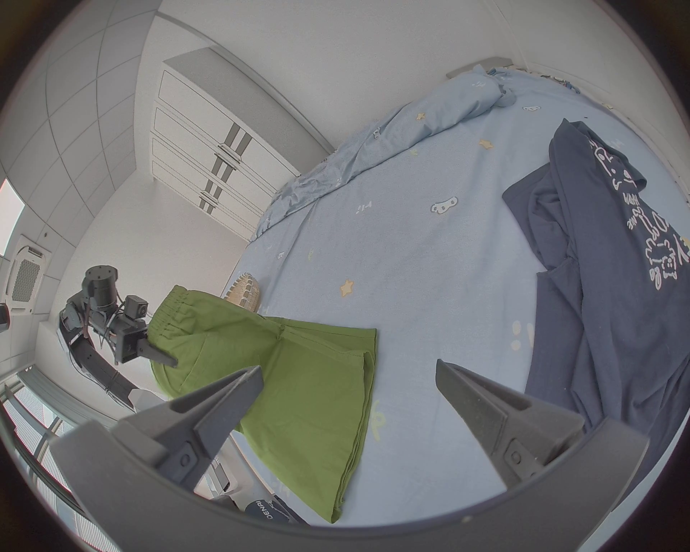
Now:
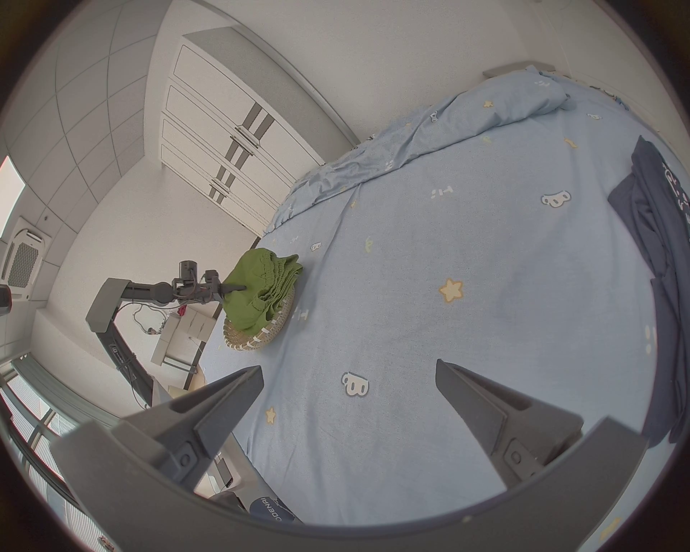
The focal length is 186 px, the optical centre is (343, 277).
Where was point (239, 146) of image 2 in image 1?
[223, 161]
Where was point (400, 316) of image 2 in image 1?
[315, 307]
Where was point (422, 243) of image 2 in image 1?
[339, 252]
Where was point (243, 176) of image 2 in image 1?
[229, 189]
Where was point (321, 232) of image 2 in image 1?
[286, 242]
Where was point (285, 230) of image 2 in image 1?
[264, 240]
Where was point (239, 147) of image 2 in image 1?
[223, 162]
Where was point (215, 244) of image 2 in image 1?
[207, 251]
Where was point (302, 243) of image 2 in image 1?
[273, 252]
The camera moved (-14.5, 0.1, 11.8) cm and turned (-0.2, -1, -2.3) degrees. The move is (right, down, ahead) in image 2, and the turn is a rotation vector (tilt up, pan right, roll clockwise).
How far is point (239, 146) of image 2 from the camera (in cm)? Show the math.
Match in image 1: (223, 161)
Lens distortion: too large to triangulate
Estimated depth ≈ 119.7 cm
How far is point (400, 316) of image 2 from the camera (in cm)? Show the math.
Match in image 1: (315, 307)
Lens distortion: small
Without the rotation = (315, 307) rotated by (0.2, 1, 2.3) degrees = (317, 305)
Parallax in x = 317 - 400 = -83 px
Pixels from centre = 317 - 343 = -26 px
Depth = (focal length × move right - pixels from centre × move ahead) / parallax = (186 × (-14.5) - (-26) × 11.8) / (-83) = (-2697 - (-306.8)) / (-83) = -2390.2 / (-83) = 28.8 cm
